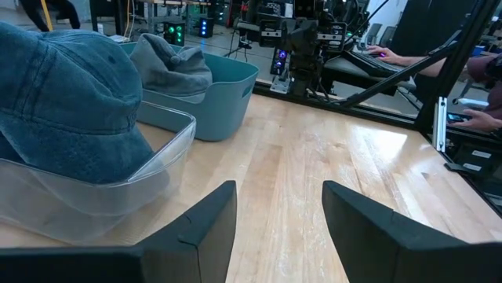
[request] Using the camera on the wrist, should the hand be nudged up or down to point right at the grey hat at <169, 66>?
[reply] Up.
[request] For the next grasp on the blue denim hat at <63, 103>, shift left or shift right?
[reply] Left.
[request] Figure out whether the grey hat at <169, 66> lies left or right of the hand.
[reply] Left.
[request] Measured only along the gripper's pointing direction, how far away from the fingertips is the blue denim hat at <63, 103>?
[reply] 10 cm.
[request] From the wrist camera's point of view, how high or low is the blue denim hat at <63, 103> relative to the gripper's aim?
[reply] 2 cm up.
[request] Could you estimate how far the grey hat at <169, 66> is from the camera?
[reply] 46 cm.
